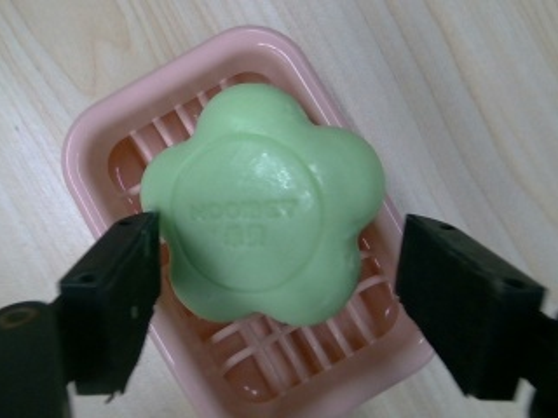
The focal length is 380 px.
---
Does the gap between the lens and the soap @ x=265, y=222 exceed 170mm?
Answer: No.
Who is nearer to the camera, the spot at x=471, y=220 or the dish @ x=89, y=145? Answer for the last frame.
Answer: The dish @ x=89, y=145.
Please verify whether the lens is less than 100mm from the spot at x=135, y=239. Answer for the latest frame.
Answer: Yes.
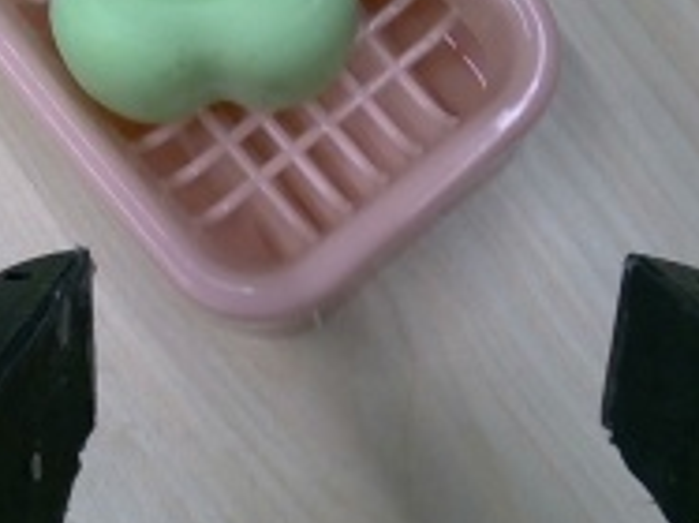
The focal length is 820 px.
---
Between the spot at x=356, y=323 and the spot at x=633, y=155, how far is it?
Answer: ~69mm.
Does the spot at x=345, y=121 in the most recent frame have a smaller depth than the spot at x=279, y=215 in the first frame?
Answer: No.
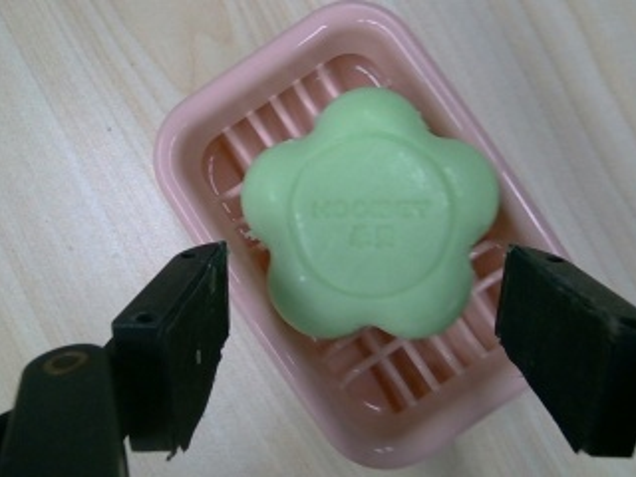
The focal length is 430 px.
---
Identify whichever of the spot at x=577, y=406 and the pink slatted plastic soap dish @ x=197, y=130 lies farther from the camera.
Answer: The pink slatted plastic soap dish @ x=197, y=130.
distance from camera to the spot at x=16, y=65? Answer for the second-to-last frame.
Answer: ~143mm.
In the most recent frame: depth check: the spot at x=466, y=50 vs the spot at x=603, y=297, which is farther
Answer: The spot at x=466, y=50.
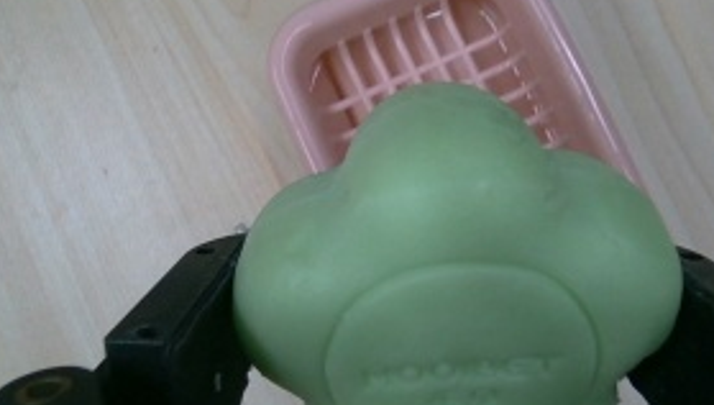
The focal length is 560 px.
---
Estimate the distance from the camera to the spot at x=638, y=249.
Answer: ~70mm.
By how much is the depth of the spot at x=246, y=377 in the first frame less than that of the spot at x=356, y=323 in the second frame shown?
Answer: 45mm.
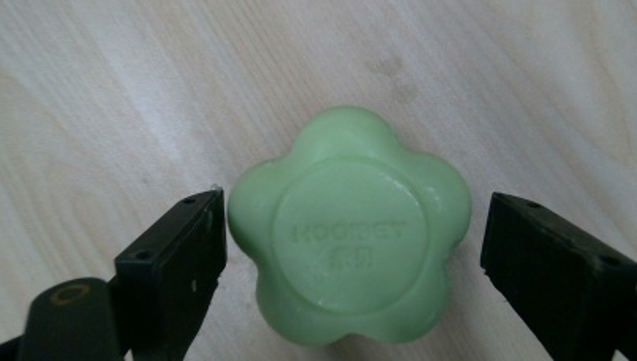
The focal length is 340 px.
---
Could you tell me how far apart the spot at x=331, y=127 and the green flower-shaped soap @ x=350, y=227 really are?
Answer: ~25mm.
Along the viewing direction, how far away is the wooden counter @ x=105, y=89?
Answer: ~119mm.
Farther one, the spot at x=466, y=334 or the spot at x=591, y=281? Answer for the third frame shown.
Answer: The spot at x=466, y=334.
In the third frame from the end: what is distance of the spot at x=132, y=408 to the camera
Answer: ~69mm.
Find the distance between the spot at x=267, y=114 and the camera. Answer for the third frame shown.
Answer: ~129mm.
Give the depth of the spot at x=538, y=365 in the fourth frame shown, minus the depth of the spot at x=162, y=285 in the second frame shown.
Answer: -101mm.
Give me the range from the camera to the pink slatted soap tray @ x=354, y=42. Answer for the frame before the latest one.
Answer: ~169mm.
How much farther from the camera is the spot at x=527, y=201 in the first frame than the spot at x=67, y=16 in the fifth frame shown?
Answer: 39mm.
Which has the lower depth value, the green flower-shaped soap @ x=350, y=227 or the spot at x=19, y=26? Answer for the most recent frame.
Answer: The green flower-shaped soap @ x=350, y=227.
